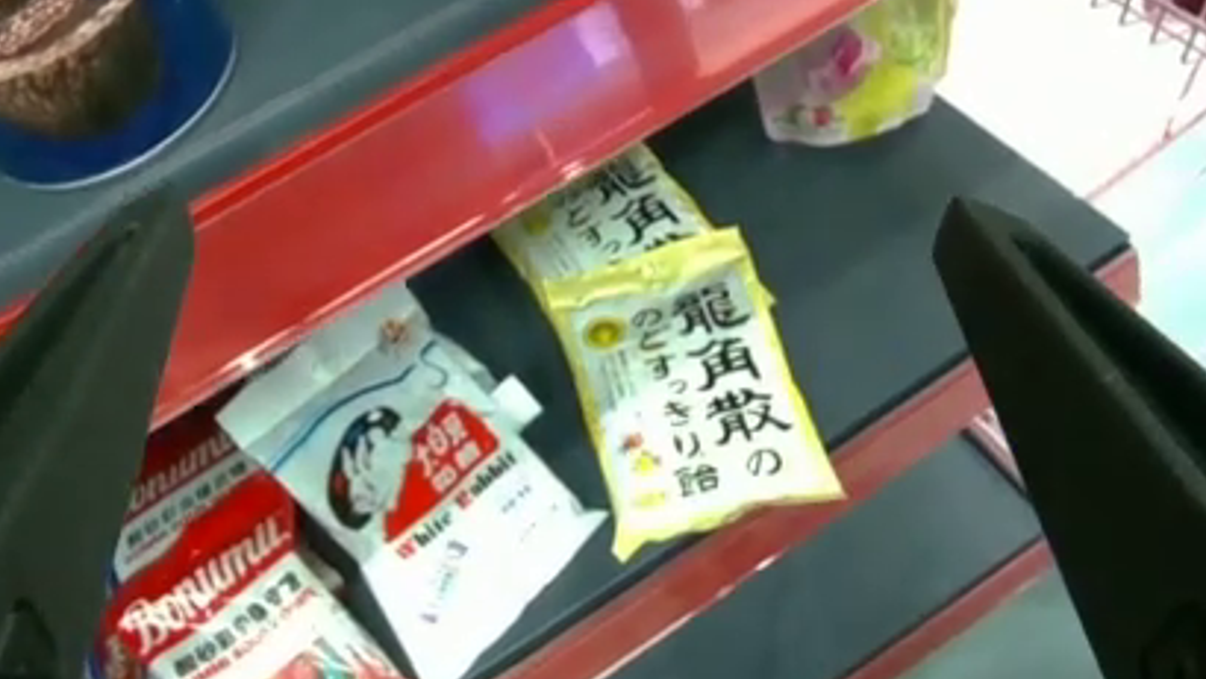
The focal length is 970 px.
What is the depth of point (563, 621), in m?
0.551
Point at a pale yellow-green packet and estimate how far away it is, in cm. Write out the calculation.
Pixel: (707, 442)
Edge pixels: (588, 417), (783, 361)
Size in the image = sqrt((783 - 588)**2 + (417 - 361)**2) = 203 px
Physical size ~ 12.2 cm
Distance from the camera = focal length * physical size / size in the image = 970 * 12.2 / 203 = 58.3 cm
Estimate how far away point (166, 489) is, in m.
0.621
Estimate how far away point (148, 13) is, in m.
0.200
